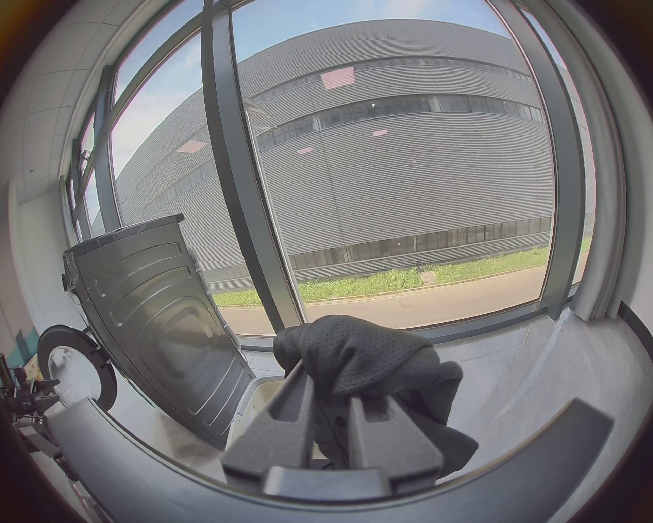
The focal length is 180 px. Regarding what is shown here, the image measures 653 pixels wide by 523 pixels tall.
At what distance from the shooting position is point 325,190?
0.67 m

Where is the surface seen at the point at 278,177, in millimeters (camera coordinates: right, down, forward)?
(-196, -345, 677)

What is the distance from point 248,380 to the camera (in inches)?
26.32

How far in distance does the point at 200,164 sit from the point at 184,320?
2.339 ft

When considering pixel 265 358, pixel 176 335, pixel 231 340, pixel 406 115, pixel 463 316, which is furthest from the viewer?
pixel 265 358

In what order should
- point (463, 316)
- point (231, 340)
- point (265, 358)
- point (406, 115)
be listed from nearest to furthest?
point (406, 115) < point (231, 340) < point (463, 316) < point (265, 358)

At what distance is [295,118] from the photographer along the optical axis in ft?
1.85

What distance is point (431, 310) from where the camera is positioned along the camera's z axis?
805 millimetres

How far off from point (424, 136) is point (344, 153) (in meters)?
0.31

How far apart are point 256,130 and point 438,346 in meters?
1.26

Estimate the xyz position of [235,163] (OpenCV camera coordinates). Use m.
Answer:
(-0.328, -0.353, 0.552)

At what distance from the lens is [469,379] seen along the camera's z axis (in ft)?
1.67

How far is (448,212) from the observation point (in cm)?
62.0

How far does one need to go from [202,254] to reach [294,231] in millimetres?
591

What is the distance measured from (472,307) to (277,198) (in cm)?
110.9

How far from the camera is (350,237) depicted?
0.73 metres

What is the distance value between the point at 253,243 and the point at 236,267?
1.082 ft

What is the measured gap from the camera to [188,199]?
2.512 ft

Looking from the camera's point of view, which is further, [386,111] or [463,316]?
[463,316]

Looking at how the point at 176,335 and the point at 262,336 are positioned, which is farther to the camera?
the point at 262,336

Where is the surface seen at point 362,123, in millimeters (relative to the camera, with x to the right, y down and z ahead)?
(133, -506, 542)

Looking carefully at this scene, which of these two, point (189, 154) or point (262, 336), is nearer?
point (189, 154)

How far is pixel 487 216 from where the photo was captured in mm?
587
